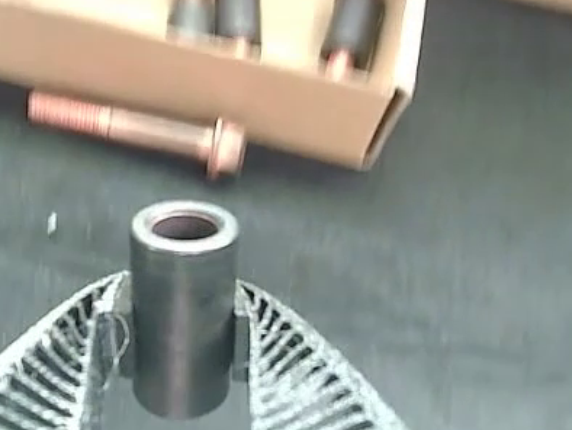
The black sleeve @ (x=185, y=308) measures 2 centimetres across.
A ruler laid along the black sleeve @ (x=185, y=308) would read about 4 centimetres.
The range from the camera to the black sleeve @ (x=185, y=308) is 11 centimetres.
